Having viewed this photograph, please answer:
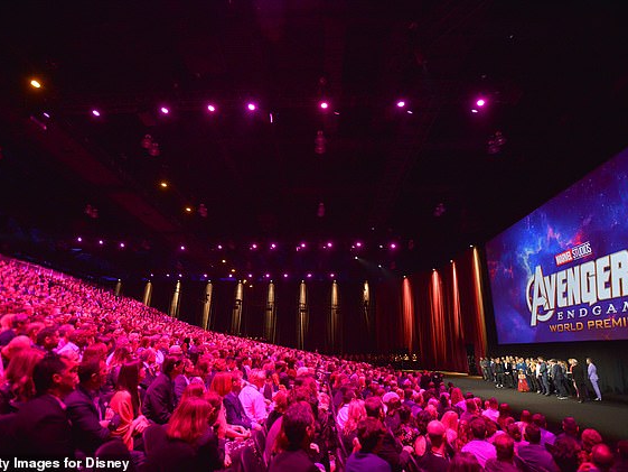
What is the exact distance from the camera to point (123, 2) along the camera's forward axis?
6.67 m

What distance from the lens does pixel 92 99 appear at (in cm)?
855

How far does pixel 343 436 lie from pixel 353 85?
22.4 feet

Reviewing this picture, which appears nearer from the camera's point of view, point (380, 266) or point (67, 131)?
point (67, 131)

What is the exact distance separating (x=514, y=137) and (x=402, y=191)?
164 inches

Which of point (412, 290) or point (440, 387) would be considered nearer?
point (440, 387)

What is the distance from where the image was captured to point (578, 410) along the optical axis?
7.68 metres

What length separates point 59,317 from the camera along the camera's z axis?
29.0ft

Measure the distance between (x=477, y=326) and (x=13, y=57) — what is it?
55.9ft

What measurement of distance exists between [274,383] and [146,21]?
722 centimetres

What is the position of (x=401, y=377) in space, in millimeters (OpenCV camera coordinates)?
(2386, 3855, 10050)

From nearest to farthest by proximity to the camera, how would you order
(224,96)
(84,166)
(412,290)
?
(224,96), (84,166), (412,290)

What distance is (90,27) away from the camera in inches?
282

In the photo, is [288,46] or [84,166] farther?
[84,166]

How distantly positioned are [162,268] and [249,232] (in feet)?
35.7

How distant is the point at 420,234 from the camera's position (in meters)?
17.5

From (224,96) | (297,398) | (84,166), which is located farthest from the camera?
(84,166)

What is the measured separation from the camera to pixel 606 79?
7365 millimetres

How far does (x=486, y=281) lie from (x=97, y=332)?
1281 cm

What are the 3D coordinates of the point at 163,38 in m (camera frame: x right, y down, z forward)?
(-3.03, -3.97, 7.38)

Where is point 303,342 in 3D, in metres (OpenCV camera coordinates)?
(-0.74, 7.85, 27.07)

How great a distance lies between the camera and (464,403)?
493cm

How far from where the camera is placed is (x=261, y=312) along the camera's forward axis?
90.7 ft
